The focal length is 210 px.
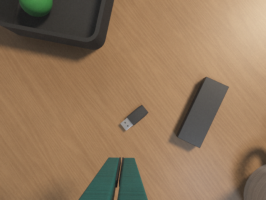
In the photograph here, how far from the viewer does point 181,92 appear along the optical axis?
0.277 meters

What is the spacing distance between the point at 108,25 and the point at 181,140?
7.05 inches

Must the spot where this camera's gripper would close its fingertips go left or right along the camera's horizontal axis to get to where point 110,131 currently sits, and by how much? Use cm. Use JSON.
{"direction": "left", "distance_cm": 2.2}

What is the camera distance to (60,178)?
0.942 feet

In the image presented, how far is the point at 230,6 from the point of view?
0.904 feet

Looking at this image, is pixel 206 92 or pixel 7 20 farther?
pixel 7 20

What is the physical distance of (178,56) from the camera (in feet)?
0.916

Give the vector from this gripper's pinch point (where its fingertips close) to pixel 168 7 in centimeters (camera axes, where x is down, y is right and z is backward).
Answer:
(-16.4, 5.4, -13.2)

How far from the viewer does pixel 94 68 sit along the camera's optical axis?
0.945 ft

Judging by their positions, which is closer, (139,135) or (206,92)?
(206,92)

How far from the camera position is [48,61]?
0.294 m

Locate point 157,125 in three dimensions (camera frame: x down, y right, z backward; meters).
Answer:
(0.033, 0.032, -0.279)

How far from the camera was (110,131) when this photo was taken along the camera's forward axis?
0.930 ft

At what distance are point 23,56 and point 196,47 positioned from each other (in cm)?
23.5

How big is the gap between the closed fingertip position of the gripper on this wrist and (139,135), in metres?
0.131

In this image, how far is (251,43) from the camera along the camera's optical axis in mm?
272

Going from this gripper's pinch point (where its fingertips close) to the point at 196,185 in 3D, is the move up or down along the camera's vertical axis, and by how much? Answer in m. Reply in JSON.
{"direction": "down", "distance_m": 0.066}

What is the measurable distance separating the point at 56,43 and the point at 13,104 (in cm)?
10.2

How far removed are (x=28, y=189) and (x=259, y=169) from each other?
0.984 feet

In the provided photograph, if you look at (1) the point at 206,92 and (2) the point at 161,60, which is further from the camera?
(2) the point at 161,60

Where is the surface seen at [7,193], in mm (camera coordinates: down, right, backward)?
(127, -172, -293)

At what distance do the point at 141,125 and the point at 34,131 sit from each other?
147 millimetres

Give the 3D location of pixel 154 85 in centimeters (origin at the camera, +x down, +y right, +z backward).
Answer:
(-1.9, 2.9, -28.0)

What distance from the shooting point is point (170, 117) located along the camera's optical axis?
27.7cm

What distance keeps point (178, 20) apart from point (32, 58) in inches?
8.08
